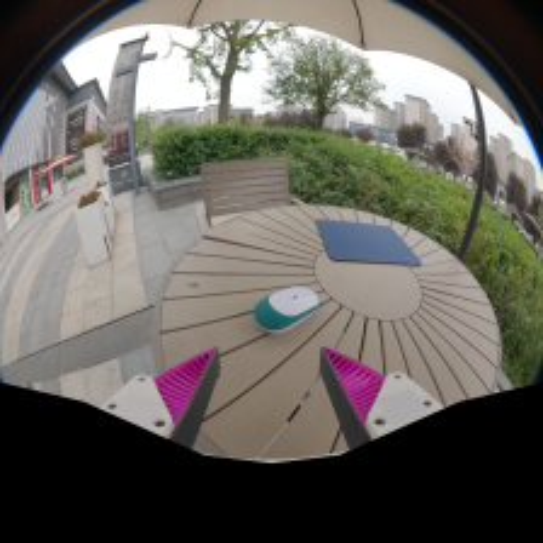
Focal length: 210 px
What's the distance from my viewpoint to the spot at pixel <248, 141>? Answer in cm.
Roughly 305.1 cm from the viewpoint.
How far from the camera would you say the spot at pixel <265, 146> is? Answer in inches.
I'd estimate 127.2 in.
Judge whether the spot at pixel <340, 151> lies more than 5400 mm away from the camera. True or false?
False
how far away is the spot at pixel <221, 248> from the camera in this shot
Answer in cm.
Maybe 45.2 cm.
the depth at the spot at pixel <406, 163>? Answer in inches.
It's roughly 85.7 in from the lens.
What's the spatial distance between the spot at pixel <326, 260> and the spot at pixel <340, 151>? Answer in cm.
That's roughly 276.3 cm.
